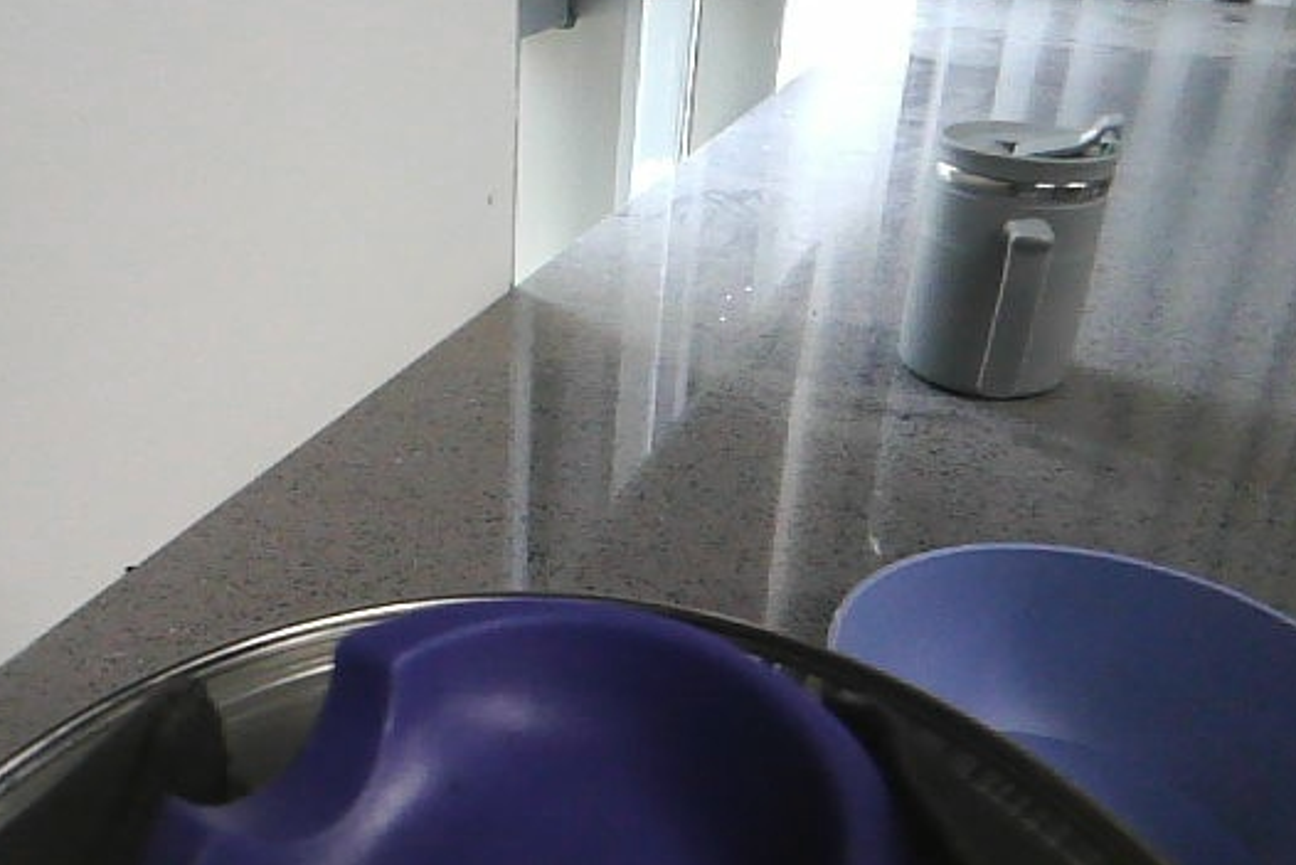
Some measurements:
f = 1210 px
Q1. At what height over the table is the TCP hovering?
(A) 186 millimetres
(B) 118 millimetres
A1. A

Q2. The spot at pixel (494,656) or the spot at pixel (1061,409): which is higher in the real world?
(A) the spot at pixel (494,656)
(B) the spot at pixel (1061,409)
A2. A

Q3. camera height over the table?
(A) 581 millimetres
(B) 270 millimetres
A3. B

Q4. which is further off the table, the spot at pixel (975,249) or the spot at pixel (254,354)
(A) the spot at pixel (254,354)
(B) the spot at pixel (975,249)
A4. B

